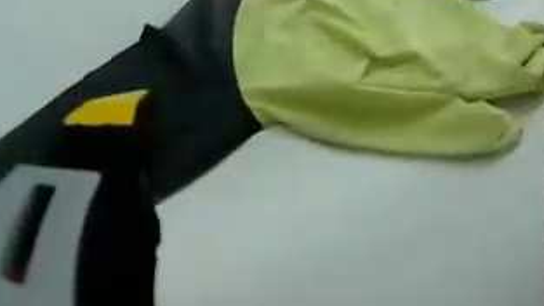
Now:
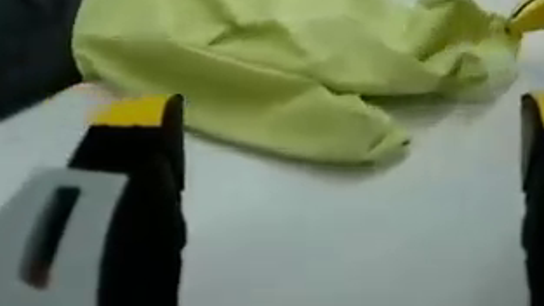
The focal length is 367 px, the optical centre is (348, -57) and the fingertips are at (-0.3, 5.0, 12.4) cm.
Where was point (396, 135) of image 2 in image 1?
[513, 127]
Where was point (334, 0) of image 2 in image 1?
[446, 24]
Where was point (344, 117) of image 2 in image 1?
[478, 119]
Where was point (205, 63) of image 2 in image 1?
[363, 95]
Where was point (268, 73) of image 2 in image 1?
[415, 95]
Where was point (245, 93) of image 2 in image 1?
[400, 112]
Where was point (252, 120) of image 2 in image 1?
[409, 133]
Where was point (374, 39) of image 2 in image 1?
[487, 54]
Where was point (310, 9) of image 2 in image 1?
[432, 35]
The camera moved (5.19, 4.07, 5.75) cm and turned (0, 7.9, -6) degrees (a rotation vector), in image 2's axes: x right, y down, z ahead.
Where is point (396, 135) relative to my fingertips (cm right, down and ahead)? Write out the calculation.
Same point in image 1: (513, 127)
Lens distortion: too large to triangulate
Depth by eye ≈ 20.3 cm
Right of the camera ≈ 3.0 cm
Down from the camera ≈ 11.9 cm
Offset = (right, down, depth) - fingertips = (3.0, 11.9, 20.3) - (-0.3, 5.0, 12.4) = (3.3, 6.9, 7.9) cm
If I closed now, would that point be between the fingertips? no
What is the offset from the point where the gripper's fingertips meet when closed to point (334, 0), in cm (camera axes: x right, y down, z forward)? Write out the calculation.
Same point in image 1: (446, 24)
Lens distortion: small
Corrected for the turn = (446, 24) rotated by (0, -7.9, 6) degrees = (385, 29)
Disparity in x = 385 - 334 = 51 px
Pixels from centre = 385 - 348 = 37 px
Depth = (focal length × move right - pixels from centre × move ahead) / disparity = (367 × 5.19 - 37 × 5.75) / 51 = (1904.73 - 212.75) / 51 = 1691.98 / 51 = 33.2 cm
Right of the camera = (x - centre x) × depth / focal length = (334 - 348) × 33.2 / 367 = -1.3 cm
Down from the camera = (y - centre y) × depth / focal length = (0 - (-57)) × 33.2 / 367 = 5.2 cm
Offset = (right, down, depth) - fingertips = (-1.3, 5.2, 33.2) - (-0.3, 5.0, 12.4) = (-1.0, 0.2, 20.8) cm
If I closed now, would that point be between the fingertips? no
